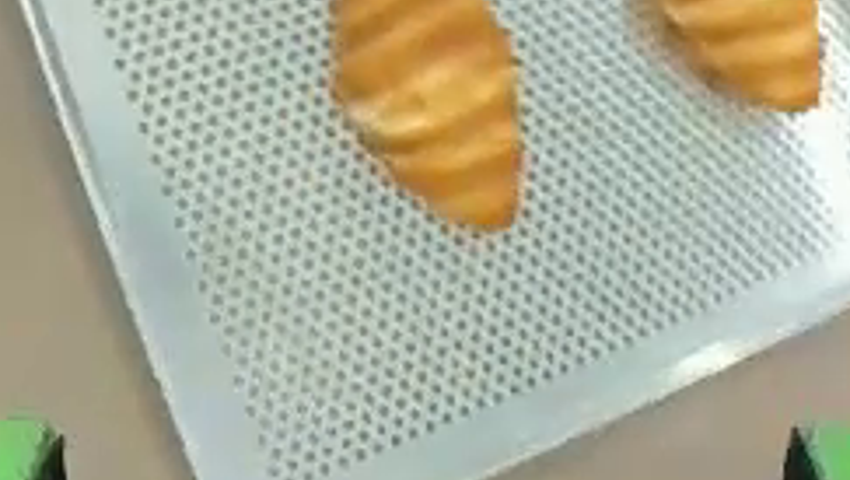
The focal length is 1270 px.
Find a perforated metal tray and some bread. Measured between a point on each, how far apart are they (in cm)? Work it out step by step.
Perforated metal tray: at (362, 355), depth ~ 53.0 cm
Bread: at (421, 54), depth ~ 50.0 cm
Offset in the image plane ~ 12.9 cm
Depth offset = 53.0 - 50.0 = 3.0 cm
Total distance = sqrt(offset in the image plane**2 + depth offset**2) = sqrt(12.9**2 + 3.0**2) = 13.2 cm
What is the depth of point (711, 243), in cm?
57.3
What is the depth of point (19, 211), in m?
0.502
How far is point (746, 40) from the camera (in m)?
0.547
